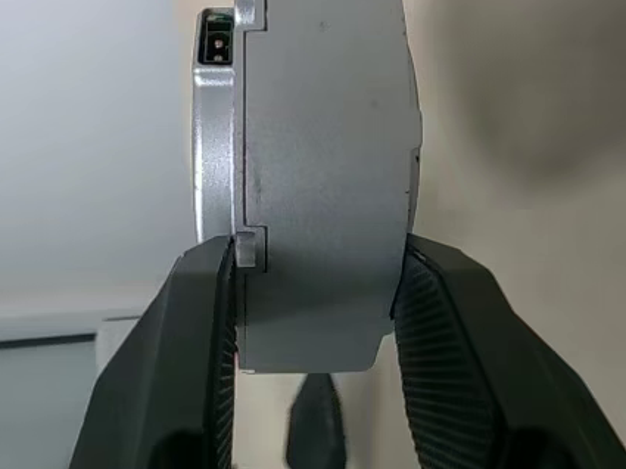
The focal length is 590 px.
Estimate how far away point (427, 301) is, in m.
0.080
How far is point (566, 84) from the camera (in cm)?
14.1
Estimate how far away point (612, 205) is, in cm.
13.1
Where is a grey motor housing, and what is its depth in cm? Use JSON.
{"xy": [310, 123], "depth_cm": 8.6}
